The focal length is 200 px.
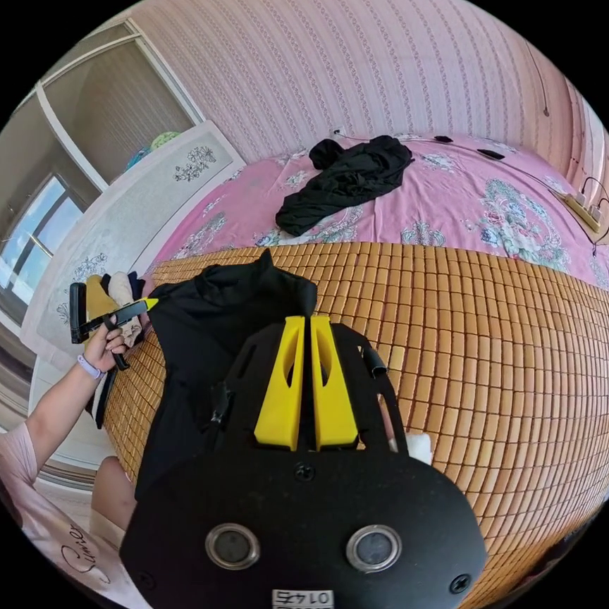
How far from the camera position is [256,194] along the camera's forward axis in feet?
2.608

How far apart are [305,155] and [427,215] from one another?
0.851m

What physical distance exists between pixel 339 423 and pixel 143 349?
0.702 meters

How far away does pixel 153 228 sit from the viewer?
2.750 feet

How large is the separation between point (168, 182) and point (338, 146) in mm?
935

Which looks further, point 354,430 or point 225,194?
point 225,194

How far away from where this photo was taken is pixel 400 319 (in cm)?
28.0

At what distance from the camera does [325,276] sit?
0.380m

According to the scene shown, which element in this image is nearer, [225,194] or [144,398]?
[144,398]

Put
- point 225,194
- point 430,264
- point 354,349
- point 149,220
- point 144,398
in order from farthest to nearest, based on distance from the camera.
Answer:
point 225,194, point 149,220, point 144,398, point 430,264, point 354,349

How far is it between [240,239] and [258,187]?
17.04 inches

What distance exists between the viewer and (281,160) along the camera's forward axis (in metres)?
1.003

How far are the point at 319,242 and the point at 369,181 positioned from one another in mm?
252

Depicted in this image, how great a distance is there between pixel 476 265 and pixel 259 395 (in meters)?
0.398

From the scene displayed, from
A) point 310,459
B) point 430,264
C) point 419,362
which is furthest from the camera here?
point 430,264

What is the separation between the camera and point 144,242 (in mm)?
811

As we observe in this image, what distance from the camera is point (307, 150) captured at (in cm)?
96.5

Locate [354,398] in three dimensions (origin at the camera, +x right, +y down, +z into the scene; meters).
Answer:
(0.019, 0.035, 0.068)

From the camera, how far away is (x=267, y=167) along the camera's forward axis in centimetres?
101.7

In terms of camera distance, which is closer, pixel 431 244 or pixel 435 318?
pixel 435 318

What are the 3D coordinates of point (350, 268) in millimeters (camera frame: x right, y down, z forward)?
(87, -67, 367)

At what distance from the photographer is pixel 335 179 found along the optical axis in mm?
491

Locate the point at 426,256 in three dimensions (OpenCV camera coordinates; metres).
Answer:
(0.225, -0.091, 0.323)
